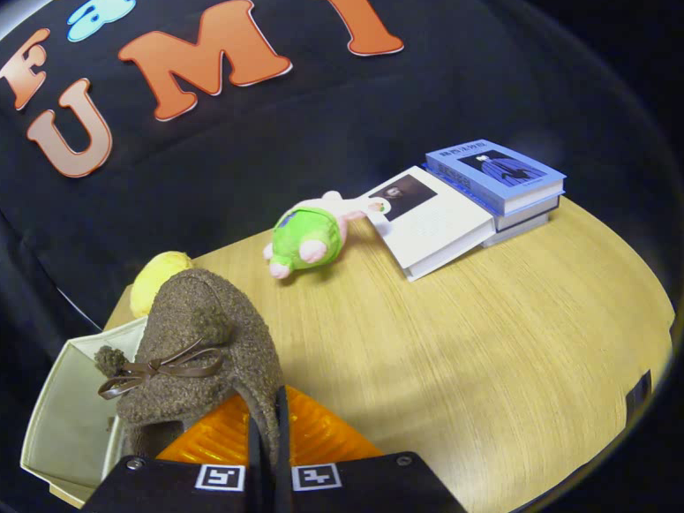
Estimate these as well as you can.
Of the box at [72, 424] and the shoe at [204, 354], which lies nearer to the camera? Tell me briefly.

The shoe is closer to the camera.

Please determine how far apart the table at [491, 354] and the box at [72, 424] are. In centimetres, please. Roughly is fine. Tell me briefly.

The distance is about 53 centimetres.

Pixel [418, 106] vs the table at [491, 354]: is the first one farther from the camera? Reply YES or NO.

YES

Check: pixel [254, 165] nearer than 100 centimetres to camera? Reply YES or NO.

YES

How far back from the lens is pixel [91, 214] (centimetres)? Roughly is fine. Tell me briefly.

Looks like 59 centimetres.

